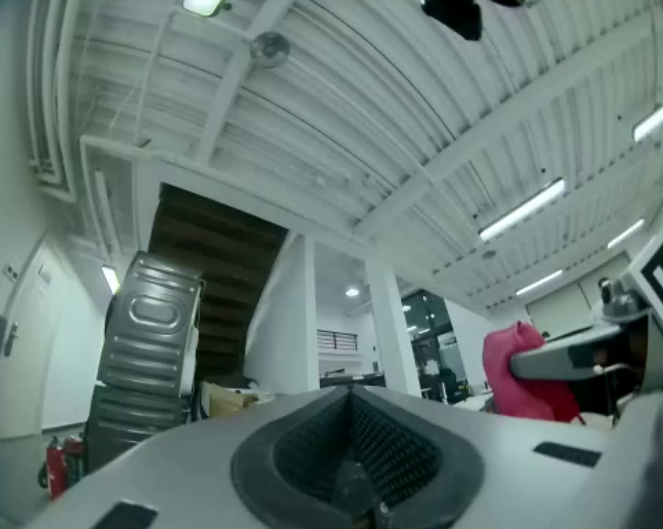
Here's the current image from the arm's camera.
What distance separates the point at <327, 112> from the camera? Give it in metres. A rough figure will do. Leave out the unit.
1.45

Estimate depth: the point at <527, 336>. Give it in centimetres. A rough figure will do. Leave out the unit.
14

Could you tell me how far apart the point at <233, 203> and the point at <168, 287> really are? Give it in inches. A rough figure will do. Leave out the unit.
35

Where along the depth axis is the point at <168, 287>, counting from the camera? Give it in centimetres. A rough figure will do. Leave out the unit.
115

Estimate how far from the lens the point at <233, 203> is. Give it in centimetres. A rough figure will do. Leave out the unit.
173

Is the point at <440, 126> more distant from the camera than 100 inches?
No.

